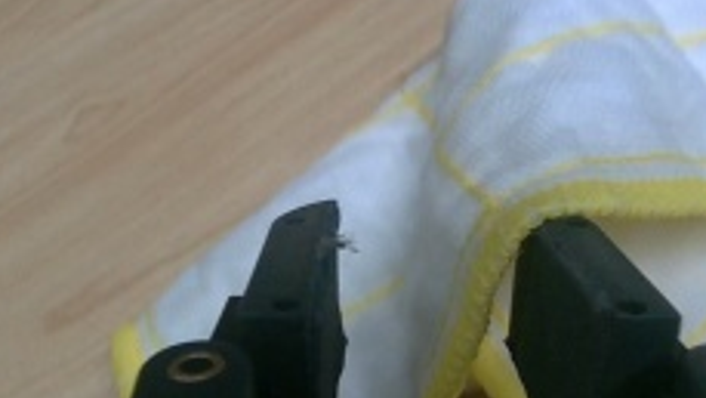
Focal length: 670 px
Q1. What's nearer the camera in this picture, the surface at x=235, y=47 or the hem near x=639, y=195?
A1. the hem near x=639, y=195

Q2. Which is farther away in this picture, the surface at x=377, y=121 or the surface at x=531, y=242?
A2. the surface at x=377, y=121

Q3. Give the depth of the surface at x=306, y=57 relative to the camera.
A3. 21.1 cm

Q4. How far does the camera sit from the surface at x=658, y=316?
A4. 7.1 cm

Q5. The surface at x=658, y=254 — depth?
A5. 13.4 cm

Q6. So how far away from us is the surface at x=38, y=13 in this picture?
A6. 24.7 cm

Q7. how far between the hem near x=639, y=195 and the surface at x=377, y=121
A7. 8.6 cm

